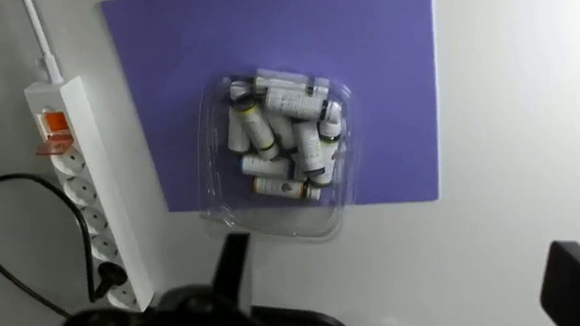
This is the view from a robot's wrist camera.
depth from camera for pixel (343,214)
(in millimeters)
Around 652 millimeters

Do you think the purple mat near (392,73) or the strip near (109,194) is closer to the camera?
The purple mat

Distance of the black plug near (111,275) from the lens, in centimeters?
Around 70.2 centimeters

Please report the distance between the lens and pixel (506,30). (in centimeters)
Around 52.0 centimeters

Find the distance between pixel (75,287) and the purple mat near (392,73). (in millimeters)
Around 547 millimeters

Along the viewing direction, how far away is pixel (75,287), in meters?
Around 0.787 meters

